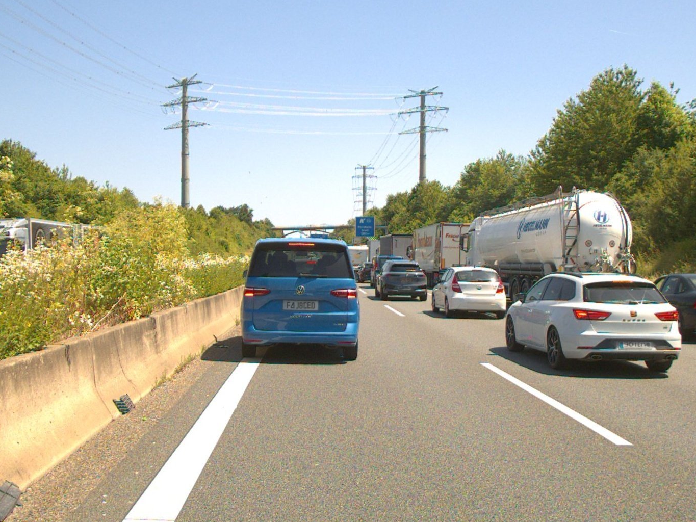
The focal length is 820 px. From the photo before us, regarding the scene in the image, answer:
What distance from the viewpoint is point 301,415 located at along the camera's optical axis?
823cm

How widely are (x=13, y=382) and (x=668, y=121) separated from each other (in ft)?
197

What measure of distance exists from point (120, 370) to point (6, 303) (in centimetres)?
184

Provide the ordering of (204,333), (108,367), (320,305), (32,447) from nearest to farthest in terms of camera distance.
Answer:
(32,447) → (108,367) → (320,305) → (204,333)

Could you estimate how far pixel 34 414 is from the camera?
591 cm

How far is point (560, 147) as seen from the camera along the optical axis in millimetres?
68364

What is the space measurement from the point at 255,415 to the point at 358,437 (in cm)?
145

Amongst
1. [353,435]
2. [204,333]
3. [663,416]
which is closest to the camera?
[353,435]

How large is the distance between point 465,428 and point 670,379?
16.6ft

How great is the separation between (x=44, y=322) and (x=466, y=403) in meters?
4.76

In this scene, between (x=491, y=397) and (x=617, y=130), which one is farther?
(x=617, y=130)

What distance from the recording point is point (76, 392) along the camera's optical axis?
23.1 ft

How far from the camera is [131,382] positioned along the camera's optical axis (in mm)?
8712

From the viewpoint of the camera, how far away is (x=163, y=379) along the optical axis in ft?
33.1

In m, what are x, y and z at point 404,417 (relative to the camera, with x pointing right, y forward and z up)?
(0.57, 8.33, -1.50)

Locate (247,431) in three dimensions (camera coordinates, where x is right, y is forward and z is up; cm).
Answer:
(-92, 751, -148)

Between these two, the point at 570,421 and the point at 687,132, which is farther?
the point at 687,132

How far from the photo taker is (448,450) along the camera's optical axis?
6.93 metres

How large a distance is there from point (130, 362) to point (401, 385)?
3.46 metres

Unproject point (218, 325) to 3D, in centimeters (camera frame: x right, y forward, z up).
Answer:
(-263, 1670, -126)

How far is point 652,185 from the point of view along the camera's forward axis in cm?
5506

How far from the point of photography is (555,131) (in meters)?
71.4

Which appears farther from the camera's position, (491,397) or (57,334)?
(491,397)
